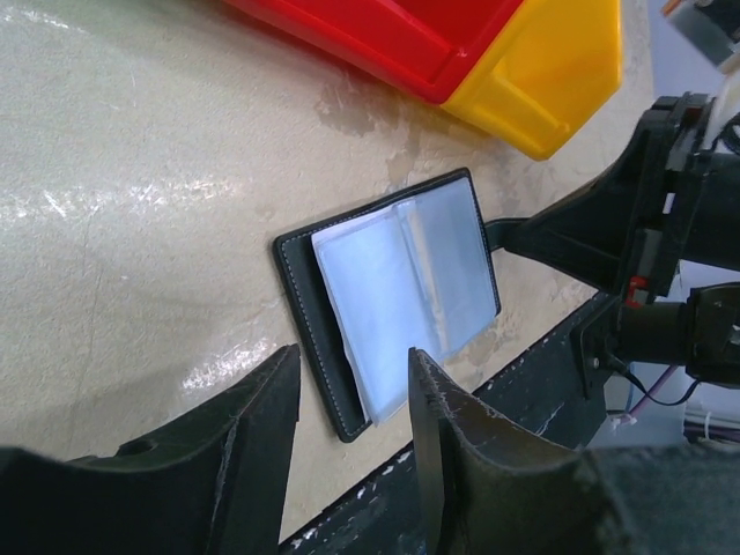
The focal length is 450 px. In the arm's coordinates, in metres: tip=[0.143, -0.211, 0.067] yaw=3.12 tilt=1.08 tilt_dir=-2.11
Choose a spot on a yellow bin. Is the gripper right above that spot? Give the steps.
Yellow bin: at (548, 72)
Where the gripper would land: (262, 342)
Gap right in the image ≈ 0.194 m
Gap up in the image ≈ 0.174 m
Image right, in the arm's axes = (cos(yaw), sin(yaw)) = (cos(3.12), sin(3.12)) = (-1.000, 0.022)
Image up, in the arm's axes = (-sin(yaw), cos(yaw)) = (-0.022, -1.000)
Move = gap right * image right + gap up * image up = 0.194 * (-1.000, 0.022) + 0.174 * (-0.022, -1.000) = (-0.198, -0.170) m
New position = tip + move = (0.143, -0.211) + (-0.198, -0.170) = (-0.055, -0.381) m
Length of the move = sqrt((-0.198)^2 + (-0.170)^2) = 0.261 m
Lined up (within 0.02 m)? 0.261 >= 0.02, so no
